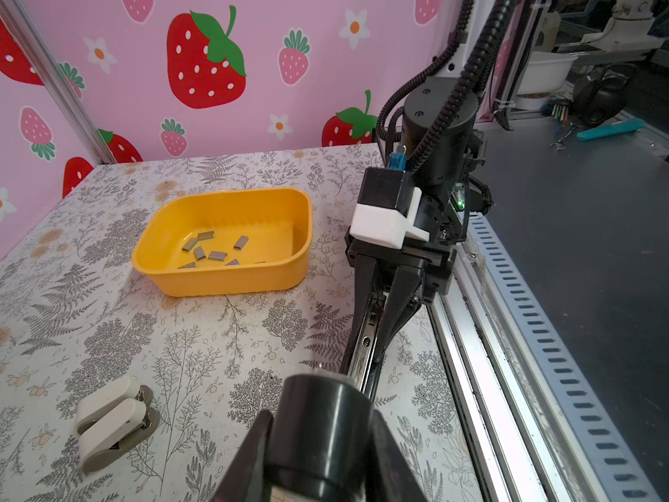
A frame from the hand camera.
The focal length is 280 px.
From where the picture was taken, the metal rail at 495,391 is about 298 millimeters away.
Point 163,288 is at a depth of 366 millimeters.
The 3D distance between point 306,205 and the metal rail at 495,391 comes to 325 millimeters.
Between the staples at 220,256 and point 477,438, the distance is 392 millimeters.
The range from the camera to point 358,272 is 256 millimeters.
